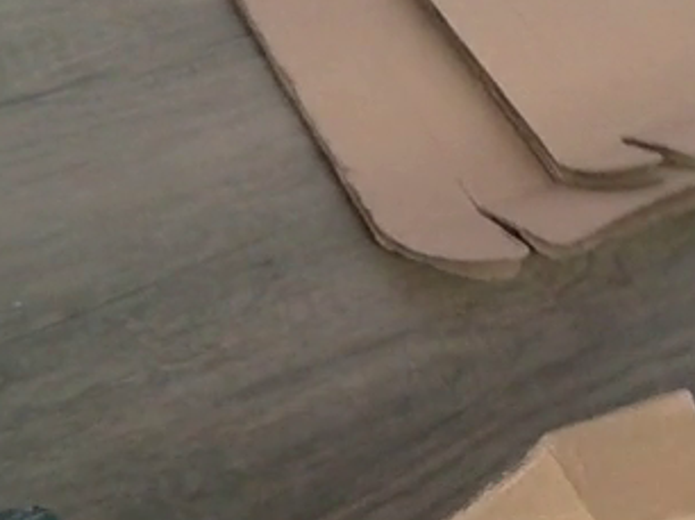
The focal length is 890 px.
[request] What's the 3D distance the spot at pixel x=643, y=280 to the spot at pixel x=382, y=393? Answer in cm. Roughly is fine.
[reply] 16 centimetres
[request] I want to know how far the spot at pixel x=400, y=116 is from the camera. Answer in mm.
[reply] 504 millimetres
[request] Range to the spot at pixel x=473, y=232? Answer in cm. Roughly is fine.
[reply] 45 centimetres
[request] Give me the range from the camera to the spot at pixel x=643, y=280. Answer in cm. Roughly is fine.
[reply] 47 centimetres
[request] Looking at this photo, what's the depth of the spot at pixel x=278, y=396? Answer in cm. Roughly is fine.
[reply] 41 centimetres
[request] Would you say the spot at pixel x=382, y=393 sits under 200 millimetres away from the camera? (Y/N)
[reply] N
